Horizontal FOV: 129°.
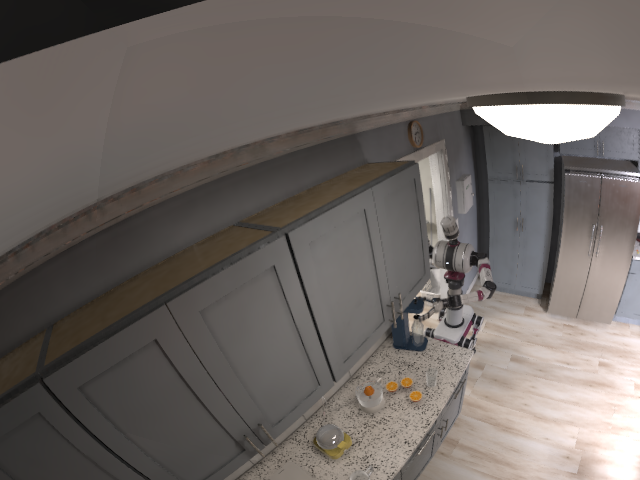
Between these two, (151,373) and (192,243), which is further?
(192,243)

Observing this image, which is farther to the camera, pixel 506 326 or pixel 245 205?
pixel 506 326

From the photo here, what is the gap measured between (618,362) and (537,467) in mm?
1512

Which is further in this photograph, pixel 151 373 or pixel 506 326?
pixel 506 326

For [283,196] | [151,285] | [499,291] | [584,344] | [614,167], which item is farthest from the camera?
[499,291]

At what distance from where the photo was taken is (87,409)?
0.450 meters

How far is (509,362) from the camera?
7.506ft

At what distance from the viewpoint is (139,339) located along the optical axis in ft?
1.841

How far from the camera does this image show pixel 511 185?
263.2 cm

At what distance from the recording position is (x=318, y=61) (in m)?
0.037

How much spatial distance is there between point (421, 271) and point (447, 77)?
157.4 centimetres

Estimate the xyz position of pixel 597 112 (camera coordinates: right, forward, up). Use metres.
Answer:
(0.415, 0.249, 0.191)

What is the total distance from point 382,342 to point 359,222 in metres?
1.233

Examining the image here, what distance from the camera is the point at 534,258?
2.736 m

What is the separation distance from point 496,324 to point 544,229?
4.070ft

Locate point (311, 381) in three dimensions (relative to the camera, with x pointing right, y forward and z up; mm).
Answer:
(-33, 1012, -548)

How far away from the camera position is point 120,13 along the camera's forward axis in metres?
0.155

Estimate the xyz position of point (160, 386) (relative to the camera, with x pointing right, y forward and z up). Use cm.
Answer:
(-42.4, 60.6, -38.9)

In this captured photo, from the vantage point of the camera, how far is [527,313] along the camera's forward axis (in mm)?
2766

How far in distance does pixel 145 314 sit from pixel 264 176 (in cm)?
73.7

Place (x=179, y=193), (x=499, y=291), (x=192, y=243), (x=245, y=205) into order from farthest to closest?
(x=499, y=291) > (x=245, y=205) > (x=192, y=243) > (x=179, y=193)

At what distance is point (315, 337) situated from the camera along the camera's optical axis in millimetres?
985

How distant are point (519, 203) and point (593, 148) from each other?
110.8cm
